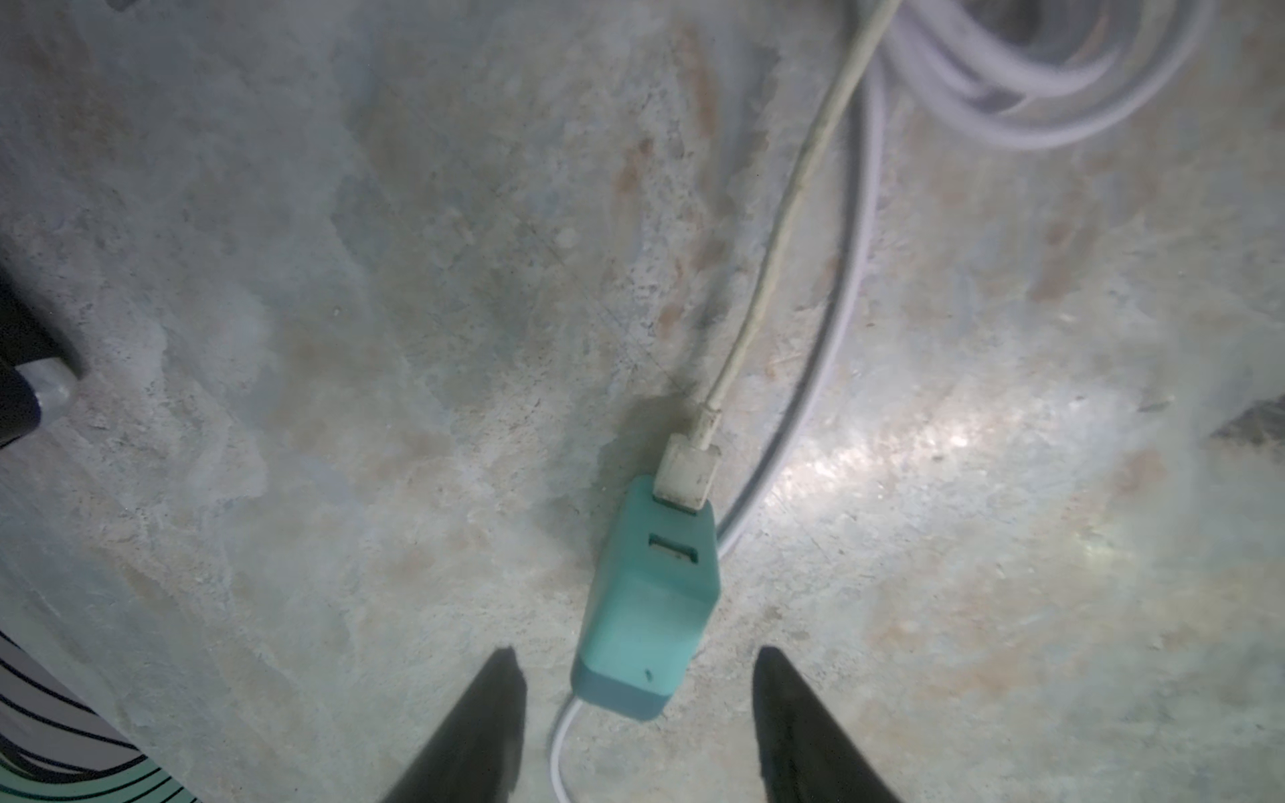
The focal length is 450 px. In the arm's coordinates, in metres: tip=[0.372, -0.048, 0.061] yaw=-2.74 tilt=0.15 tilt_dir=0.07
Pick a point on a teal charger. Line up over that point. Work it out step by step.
Teal charger: at (650, 599)
Where the gripper would land: (643, 607)
Offset right in the picture ≈ 0.002 m
Offset up in the picture ≈ 0.001 m
Picture right, in the arm's axes = (cos(yaw), sin(yaw)) = (cos(-2.74), sin(-2.74)) = (-0.920, -0.391)
Picture up, in the arm's axes = (-sin(yaw), cos(yaw)) = (0.391, -0.920)
Move = offset right × picture right + offset up × picture up = 0.002 × (-0.920, -0.391) + 0.001 × (0.391, -0.920) = (-0.001, -0.002) m
Goal = tip + move = (0.372, -0.048) + (-0.001, -0.002) = (0.371, -0.050) m
Length of the move = √((-0.001)² + (-0.002)²) = 0.002 m
Lined up to begin with (within 0.02 m)? 0.002 < 0.02, so yes
